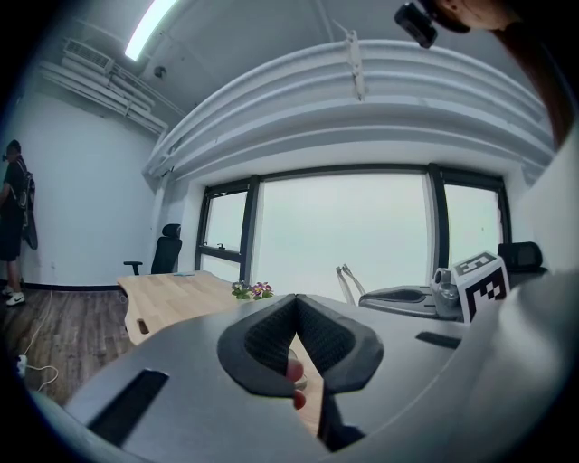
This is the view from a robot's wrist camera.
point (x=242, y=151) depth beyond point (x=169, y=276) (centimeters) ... 35.3
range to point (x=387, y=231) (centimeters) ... 91.3
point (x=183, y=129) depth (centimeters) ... 85.3
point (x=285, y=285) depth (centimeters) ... 119.2
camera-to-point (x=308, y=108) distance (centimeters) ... 74.9
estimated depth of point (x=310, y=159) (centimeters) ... 103.7
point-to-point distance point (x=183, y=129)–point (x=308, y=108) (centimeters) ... 108.0
